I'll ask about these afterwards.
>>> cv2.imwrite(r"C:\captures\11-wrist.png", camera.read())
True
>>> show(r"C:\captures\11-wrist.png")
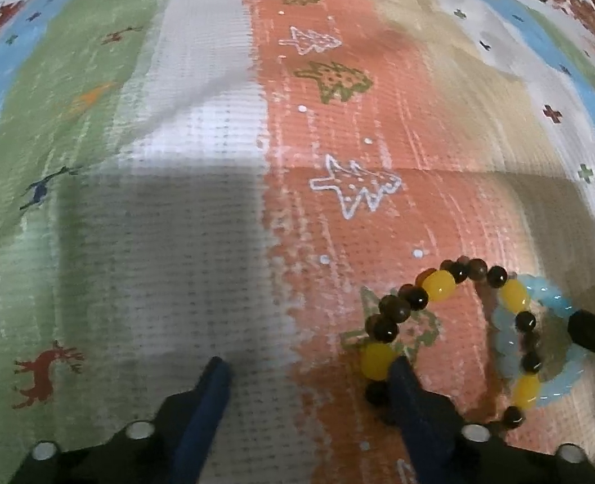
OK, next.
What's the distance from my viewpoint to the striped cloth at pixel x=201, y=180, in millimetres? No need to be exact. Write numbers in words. one hundred forty-five millimetres
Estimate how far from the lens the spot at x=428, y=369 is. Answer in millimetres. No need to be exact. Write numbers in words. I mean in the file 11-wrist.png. one hundred nineteen millimetres
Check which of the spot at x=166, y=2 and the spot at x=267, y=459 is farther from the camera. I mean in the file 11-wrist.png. the spot at x=166, y=2
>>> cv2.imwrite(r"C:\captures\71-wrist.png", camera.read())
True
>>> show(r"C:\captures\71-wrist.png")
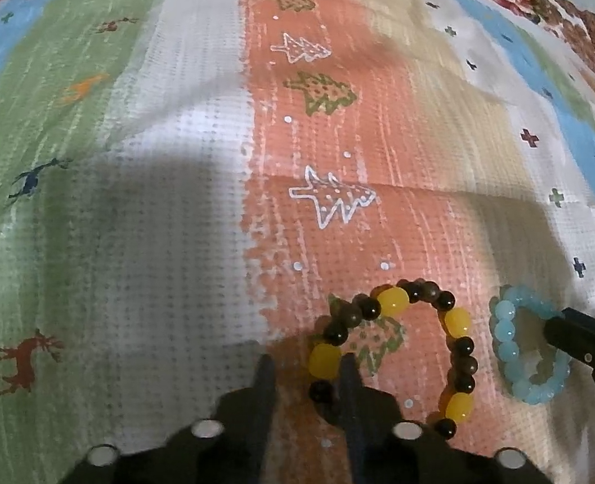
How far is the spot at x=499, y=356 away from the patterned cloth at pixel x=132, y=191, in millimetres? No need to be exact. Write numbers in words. one hundred ninety-three millimetres
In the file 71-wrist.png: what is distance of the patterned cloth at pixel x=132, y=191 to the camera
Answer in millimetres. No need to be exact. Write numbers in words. one hundred thirty-nine millimetres
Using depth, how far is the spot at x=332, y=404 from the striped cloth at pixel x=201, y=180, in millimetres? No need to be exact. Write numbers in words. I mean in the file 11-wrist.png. one hundred five millimetres
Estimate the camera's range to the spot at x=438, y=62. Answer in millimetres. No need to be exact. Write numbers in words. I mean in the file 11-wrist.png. two hundred thirteen millimetres
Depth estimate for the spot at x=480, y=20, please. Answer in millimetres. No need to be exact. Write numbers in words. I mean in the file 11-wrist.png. two hundred ninety-five millimetres
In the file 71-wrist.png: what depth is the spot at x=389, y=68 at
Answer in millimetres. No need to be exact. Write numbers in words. two hundred nineteen millimetres
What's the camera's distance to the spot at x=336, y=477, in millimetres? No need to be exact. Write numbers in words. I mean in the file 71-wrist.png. one hundred ten millimetres
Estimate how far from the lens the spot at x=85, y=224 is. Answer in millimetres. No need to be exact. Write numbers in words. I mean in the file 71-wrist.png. one hundred twenty-eight millimetres
